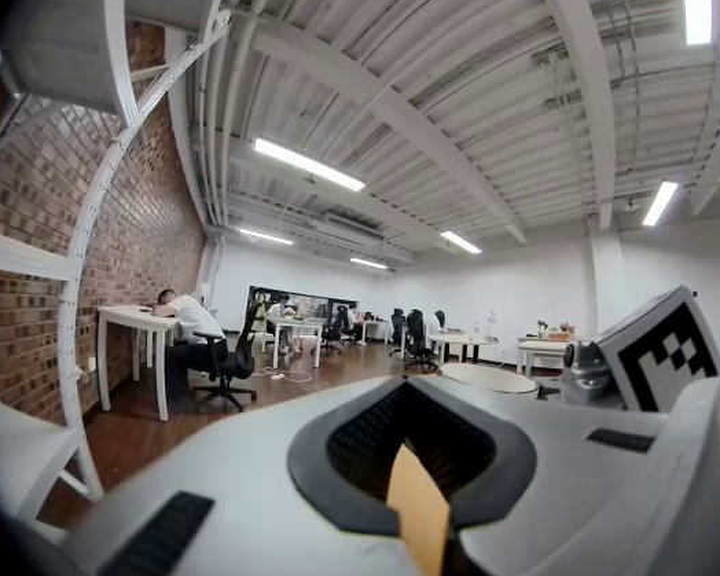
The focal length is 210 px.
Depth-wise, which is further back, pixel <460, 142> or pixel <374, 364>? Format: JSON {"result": "pixel <374, 364>"}
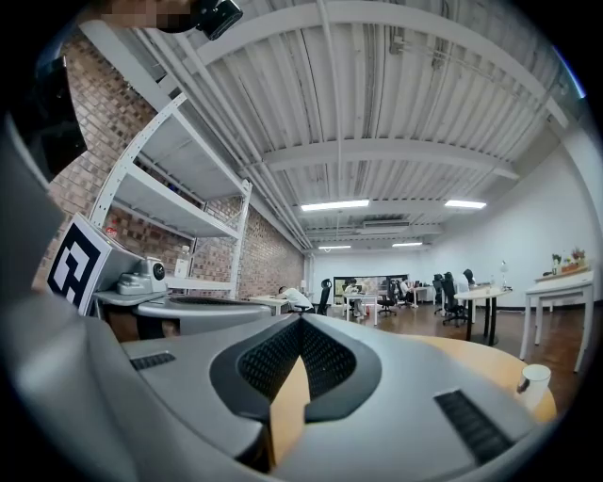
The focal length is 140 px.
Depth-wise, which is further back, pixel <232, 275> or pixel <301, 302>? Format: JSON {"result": "pixel <301, 302>"}
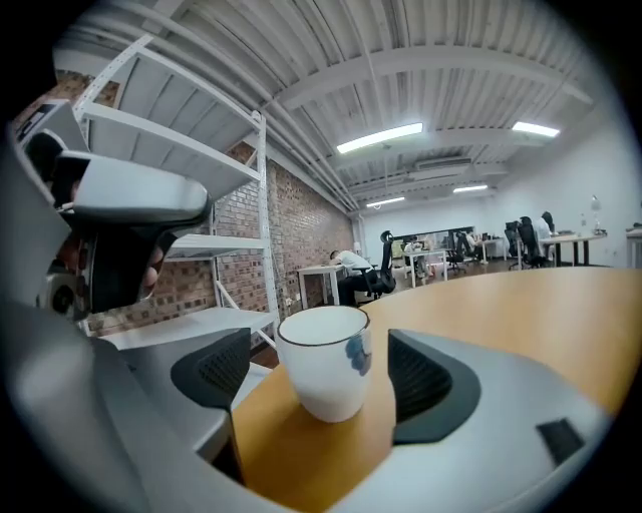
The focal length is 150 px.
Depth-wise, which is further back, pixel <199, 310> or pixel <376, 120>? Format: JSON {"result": "pixel <376, 120>"}
